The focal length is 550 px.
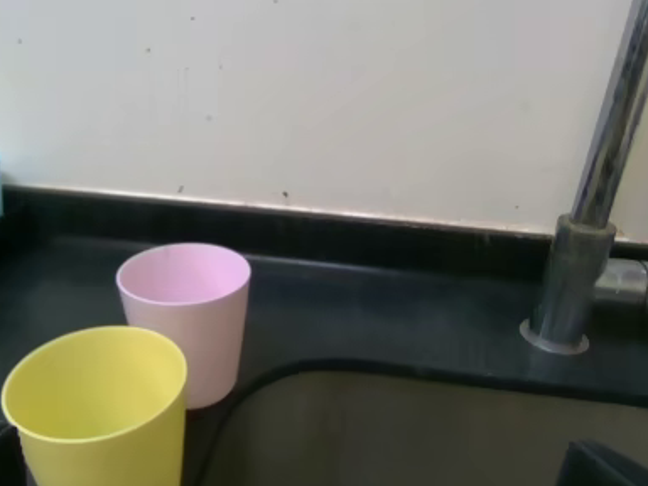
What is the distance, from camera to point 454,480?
0.314 meters

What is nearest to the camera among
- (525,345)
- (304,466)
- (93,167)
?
(304,466)

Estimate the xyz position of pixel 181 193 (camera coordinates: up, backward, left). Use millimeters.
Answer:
(46, -513, 134)

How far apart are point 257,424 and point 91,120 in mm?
317

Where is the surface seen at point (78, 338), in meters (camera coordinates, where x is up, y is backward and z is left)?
(-0.045, -0.254, 0.117)

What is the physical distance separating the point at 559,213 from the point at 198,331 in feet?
1.110

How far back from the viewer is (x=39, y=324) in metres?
0.403

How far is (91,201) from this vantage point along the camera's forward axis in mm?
513

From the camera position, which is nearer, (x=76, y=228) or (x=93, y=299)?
(x=93, y=299)

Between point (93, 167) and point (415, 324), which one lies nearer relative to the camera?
point (415, 324)

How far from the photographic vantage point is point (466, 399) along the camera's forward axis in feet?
1.243

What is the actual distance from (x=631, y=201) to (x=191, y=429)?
40.1 centimetres

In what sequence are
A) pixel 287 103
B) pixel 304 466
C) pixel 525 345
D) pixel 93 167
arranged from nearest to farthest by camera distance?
pixel 304 466 → pixel 525 345 → pixel 287 103 → pixel 93 167

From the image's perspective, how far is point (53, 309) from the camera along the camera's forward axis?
1.385 feet

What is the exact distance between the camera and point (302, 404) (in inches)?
14.53

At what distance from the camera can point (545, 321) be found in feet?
1.343

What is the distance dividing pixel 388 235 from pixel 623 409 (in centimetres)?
22.2

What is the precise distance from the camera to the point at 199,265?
355mm

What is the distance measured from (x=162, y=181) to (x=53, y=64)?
0.443ft

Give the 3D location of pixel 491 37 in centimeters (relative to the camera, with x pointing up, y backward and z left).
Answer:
(15.6, -43.6, -12.7)

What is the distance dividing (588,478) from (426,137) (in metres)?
0.405

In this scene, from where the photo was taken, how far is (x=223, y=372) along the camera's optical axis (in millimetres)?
331

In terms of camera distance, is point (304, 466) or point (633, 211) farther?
point (633, 211)
